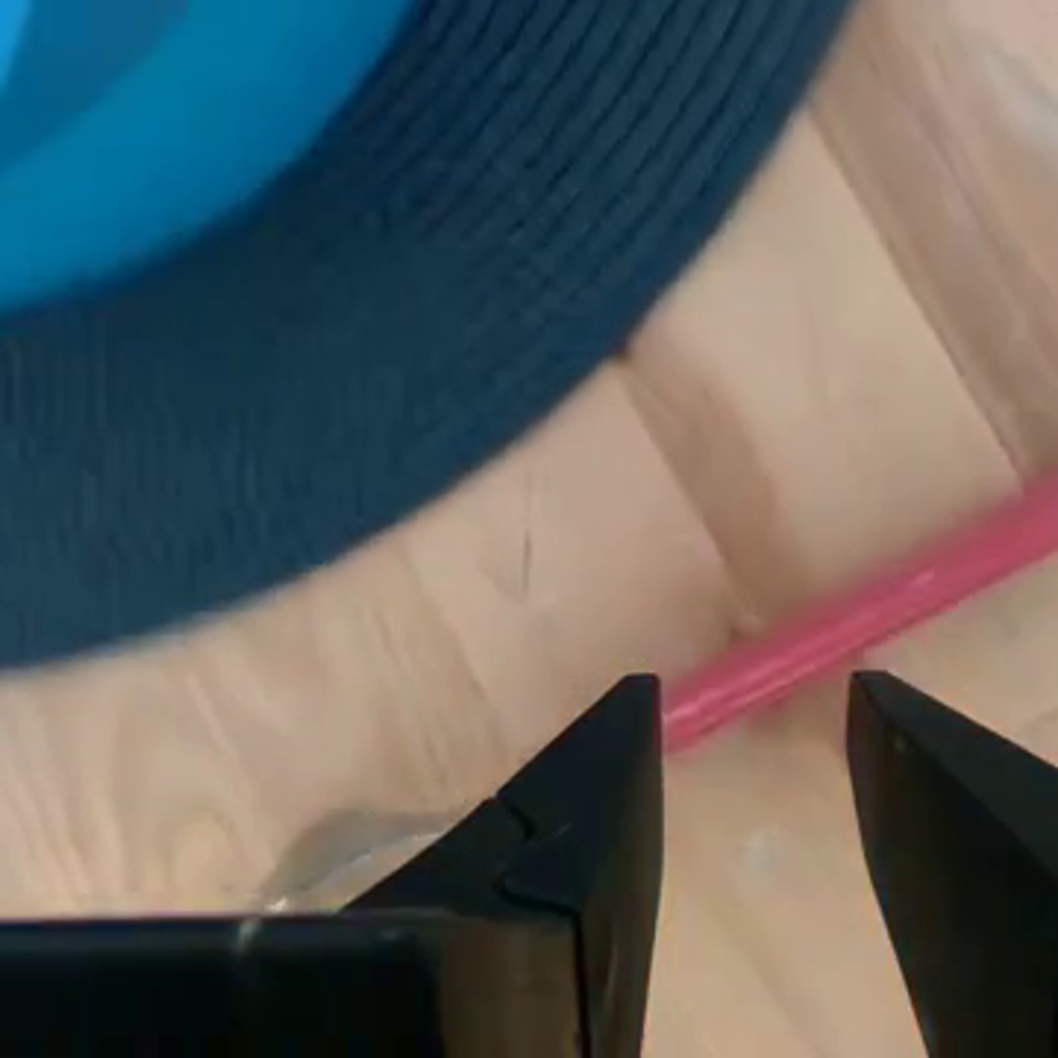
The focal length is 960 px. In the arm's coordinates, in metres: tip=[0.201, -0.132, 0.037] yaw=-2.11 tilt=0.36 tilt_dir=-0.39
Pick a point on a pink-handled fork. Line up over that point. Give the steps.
Pink-handled fork: at (918, 589)
Spot straight below the gripper: (741, 668)
Error right in the image ≈ 0.027 m
Error up in the image ≈ 0.011 m
Image right, in the arm's axes = (cos(yaw), sin(yaw)) = (cos(-2.11), sin(-2.11)) = (-0.513, -0.858)
Image up, in the arm's axes = (-sin(yaw), cos(yaw)) = (0.858, -0.513)
Move = error right × image right + error up × image up = 0.027 × (-0.513, -0.858) + 0.011 × (0.858, -0.513) = (-0.004, -0.029) m
Goal = tip + move = (0.201, -0.132) + (-0.004, -0.029) = (0.197, -0.161) m
Distance to move = √((-0.004)² + (-0.029)²) = 0.029 m
Already lined up (within 0.02 m)? 0.029 ≥ 0.02, so no
